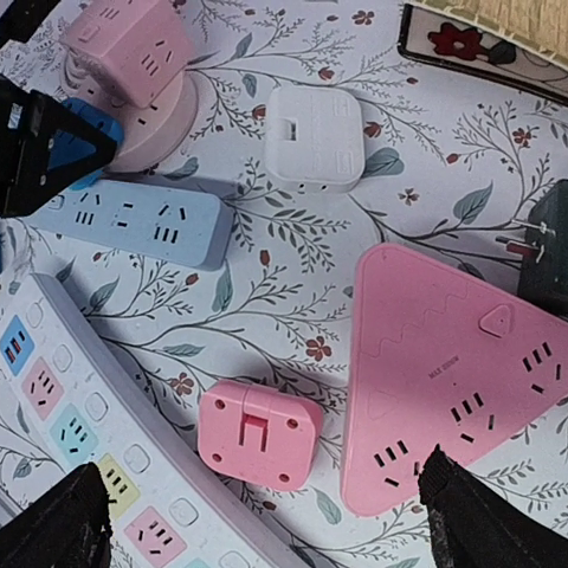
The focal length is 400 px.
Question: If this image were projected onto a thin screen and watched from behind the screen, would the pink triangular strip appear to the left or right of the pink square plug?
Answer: Left.

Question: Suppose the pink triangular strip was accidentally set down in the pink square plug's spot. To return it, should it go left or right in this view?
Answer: Right.

